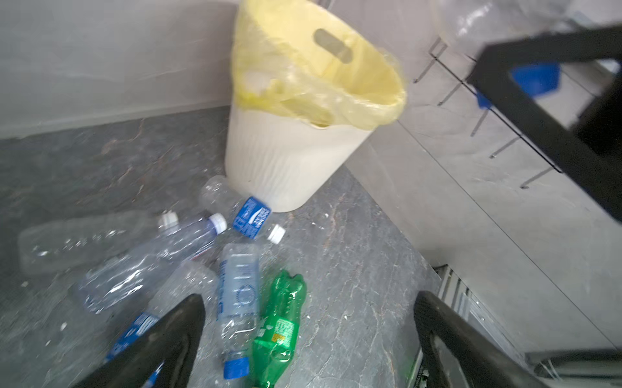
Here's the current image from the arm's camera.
Compared with the bin at pixel column 318, row 88, the blue label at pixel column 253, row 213 is, in distance from the camera, farther.
Best lateral move for the gripper to clear the bin at pixel column 318, row 88: left.
To avoid the blue label, the gripper should sidestep right.
